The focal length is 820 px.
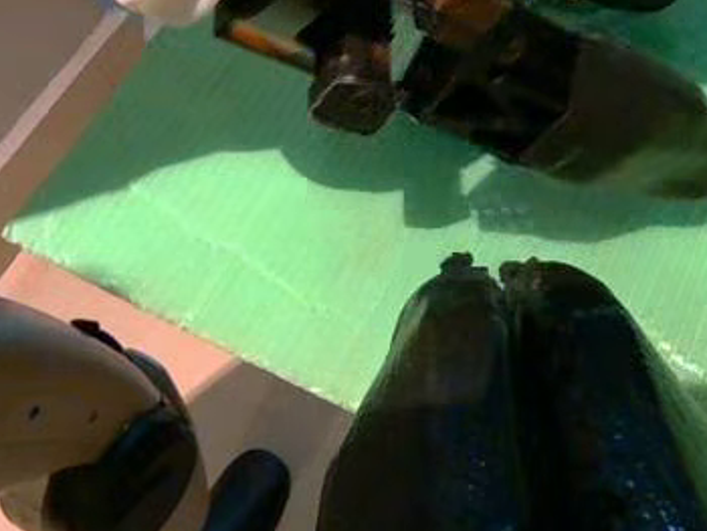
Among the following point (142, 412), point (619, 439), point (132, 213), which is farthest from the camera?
point (142, 412)

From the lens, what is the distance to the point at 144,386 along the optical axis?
1.285 ft

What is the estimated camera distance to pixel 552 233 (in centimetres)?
15.7

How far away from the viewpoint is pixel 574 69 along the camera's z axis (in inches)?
4.86

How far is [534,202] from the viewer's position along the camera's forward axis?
16.0 cm

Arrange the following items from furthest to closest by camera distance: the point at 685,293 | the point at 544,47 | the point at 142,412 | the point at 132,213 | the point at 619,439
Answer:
the point at 142,412 > the point at 132,213 > the point at 685,293 > the point at 544,47 > the point at 619,439

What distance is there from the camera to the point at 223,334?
0.16 meters

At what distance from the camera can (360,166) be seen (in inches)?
6.65

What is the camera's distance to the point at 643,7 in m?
0.15

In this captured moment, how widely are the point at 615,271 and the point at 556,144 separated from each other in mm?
36

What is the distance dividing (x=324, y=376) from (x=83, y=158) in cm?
8.4

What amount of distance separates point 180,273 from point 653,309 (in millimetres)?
96

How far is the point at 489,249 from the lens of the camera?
0.515 feet

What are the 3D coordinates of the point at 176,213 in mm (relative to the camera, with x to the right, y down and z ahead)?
(-38, -12, 182)

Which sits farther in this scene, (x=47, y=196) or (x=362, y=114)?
(x=47, y=196)

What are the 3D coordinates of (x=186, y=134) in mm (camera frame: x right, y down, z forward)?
(-38, -30, 188)

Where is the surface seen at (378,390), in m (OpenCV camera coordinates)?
(0.003, 0.011, 0.072)

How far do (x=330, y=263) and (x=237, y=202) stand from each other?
0.03m

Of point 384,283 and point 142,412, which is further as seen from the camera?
point 142,412

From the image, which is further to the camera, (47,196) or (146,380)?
(146,380)

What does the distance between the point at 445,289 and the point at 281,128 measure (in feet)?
0.33

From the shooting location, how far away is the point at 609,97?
4.96 inches

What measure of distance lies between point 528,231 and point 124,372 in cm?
26.1
